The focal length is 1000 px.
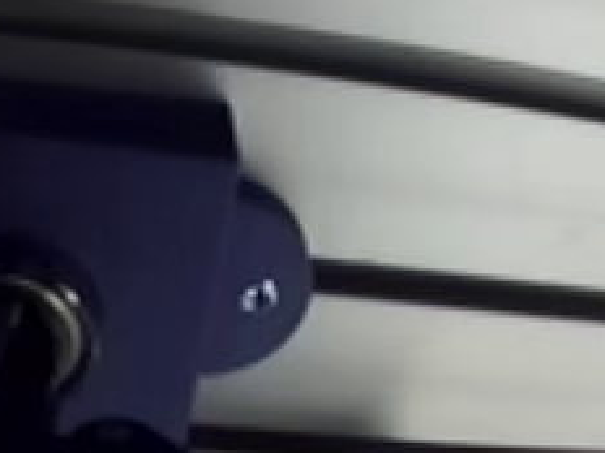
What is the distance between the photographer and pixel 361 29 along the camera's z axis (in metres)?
0.190

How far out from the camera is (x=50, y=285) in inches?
6.76

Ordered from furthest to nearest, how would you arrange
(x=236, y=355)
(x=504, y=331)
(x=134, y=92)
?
1. (x=504, y=331)
2. (x=236, y=355)
3. (x=134, y=92)

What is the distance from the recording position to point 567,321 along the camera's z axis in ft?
0.767

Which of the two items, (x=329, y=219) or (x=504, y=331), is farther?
(x=504, y=331)

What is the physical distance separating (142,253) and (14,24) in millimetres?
52

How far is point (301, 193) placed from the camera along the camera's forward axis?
8.16 inches

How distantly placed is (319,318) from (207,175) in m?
0.061

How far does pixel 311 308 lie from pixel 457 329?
3.5 centimetres

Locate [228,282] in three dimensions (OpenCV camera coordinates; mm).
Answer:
(-15, 11, 203)

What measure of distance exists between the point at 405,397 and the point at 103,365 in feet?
0.264

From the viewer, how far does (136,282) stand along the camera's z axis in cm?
18.3

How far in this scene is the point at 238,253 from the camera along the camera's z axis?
0.201m

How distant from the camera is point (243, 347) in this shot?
21.0cm

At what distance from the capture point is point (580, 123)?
207 millimetres

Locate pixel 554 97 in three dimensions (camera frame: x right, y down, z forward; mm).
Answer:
(54, -27, 209)

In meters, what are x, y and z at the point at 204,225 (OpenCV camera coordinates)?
(-0.018, 0.000, 0.179)

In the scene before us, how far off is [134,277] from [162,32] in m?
0.048

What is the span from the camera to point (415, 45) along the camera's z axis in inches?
7.60

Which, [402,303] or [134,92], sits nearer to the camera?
[134,92]

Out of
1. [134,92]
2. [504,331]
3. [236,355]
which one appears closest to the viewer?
[134,92]

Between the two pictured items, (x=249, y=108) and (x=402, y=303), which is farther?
(x=402, y=303)

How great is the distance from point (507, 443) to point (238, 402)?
0.072 meters
